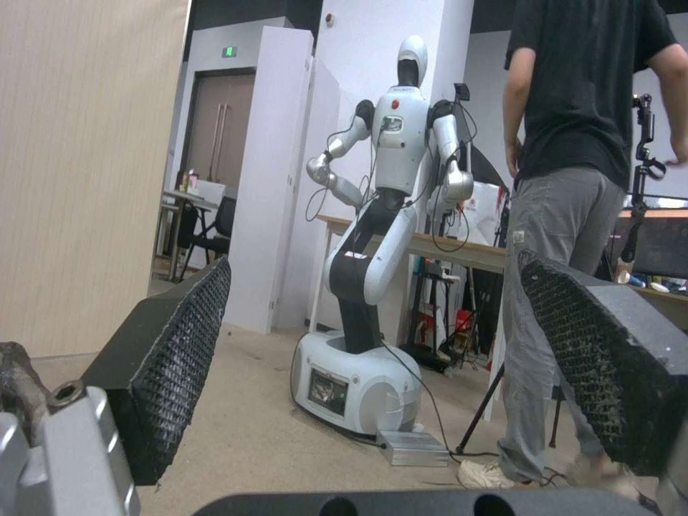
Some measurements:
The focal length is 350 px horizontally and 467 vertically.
Input: please estimate depth for the surface at (337, 276)
(Unit: meters)
Output: 1.37 meters
Input: Which of the surface at (428, 131) and the surface at (270, 252) is the camera farther from?
Output: The surface at (270, 252)
Input: Does the gap between the lens and the surface at (584, 175) exceed 0.5 meters? Write 1 for yes and 0 for no.
Output: 1
Input: Checking: how far is the surface at (428, 131) from the surface at (584, 175) (meters)?
Output: 0.72 meters
